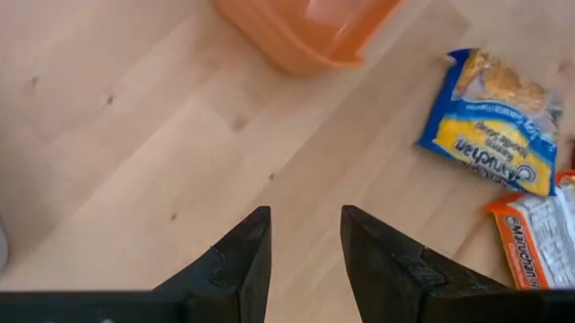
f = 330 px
Question: Between the point at x=277, y=44 and the point at x=428, y=98, how much farther out is the latter?
(A) 0.17m
(B) 0.05m
(C) 0.32m
(D) 0.09m
Answer: (D)

Question: The point at x=428, y=98 to the point at x=61, y=171, how far?
(A) 0.68m
(B) 0.32m
(C) 0.15m
Answer: (B)

Question: Depth comparison between the point at x=330, y=112 and the point at x=231, y=269: which is farther?
(A) the point at x=330, y=112
(B) the point at x=231, y=269
Answer: (A)

Question: How far is the point at x=61, y=171 from where the picture was taken?
(A) 0.46m
(B) 0.23m
Answer: (B)

Question: Is the point at x=527, y=237 more remote from the camera than the point at x=214, y=65?
(A) Yes
(B) No
Answer: (A)

Question: I want to know how far the point at x=277, y=44 is from the point at x=527, y=237.
(A) 0.52m
(B) 0.29m
(C) 1.73m
(D) 0.95m
Answer: (B)

